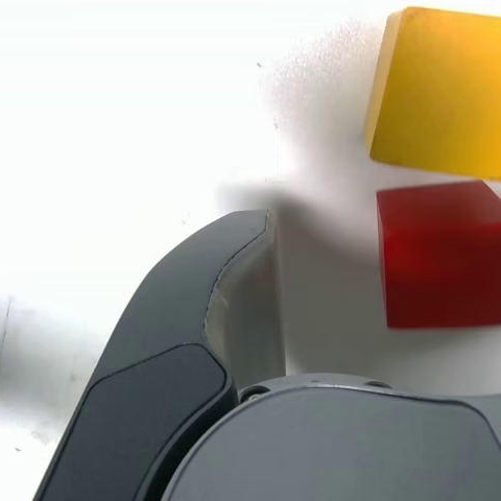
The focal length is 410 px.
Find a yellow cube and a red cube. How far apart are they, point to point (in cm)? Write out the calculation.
Yellow cube: pixel (462, 89), depth: about 10.5 cm
Red cube: pixel (446, 254), depth: about 12.5 cm
Offset across the image: about 4.3 cm
Depth offset = 12.5 - 10.5 = 2.0 cm
Total distance = sqrt(offset across the image^2 + depth offset^2) = sqrt(4.3^2 + 2.0^2) = 4.7 cm
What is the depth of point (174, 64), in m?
0.15
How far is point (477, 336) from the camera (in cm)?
18.7
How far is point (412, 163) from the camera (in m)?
0.12
